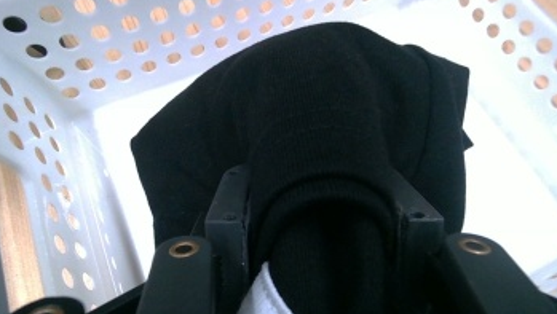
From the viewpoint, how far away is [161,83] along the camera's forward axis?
0.22 meters

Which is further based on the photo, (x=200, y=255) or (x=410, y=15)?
(x=410, y=15)

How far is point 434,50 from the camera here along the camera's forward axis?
0.24 metres

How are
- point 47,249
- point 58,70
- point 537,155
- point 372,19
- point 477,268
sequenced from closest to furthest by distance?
point 477,268 → point 47,249 → point 58,70 → point 537,155 → point 372,19

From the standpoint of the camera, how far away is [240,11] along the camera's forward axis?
0.659ft

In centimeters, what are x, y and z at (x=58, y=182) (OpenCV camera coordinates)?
(-10.5, 1.2, 16.4)

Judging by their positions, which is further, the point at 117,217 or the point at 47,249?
the point at 117,217

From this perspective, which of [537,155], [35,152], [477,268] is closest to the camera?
[477,268]

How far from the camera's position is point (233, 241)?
0.246 feet

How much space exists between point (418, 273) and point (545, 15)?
20.2 centimetres

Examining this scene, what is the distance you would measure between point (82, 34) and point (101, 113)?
0.182 ft

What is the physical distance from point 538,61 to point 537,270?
12.0 centimetres

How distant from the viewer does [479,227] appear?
19.2 centimetres

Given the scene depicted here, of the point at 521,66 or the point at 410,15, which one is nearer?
the point at 521,66

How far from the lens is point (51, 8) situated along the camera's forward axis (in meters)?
0.15

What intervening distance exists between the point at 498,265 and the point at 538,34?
0.655 ft

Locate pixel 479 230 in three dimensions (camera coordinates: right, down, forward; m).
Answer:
(0.112, 0.041, 0.192)

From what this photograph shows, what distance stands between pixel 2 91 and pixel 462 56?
0.871 feet

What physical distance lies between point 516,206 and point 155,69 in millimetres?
225

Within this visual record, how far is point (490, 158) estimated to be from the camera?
0.21 meters

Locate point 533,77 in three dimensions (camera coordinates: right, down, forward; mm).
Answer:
(154, -48, 210)

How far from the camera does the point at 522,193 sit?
0.20 m

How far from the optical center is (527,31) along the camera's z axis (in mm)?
206
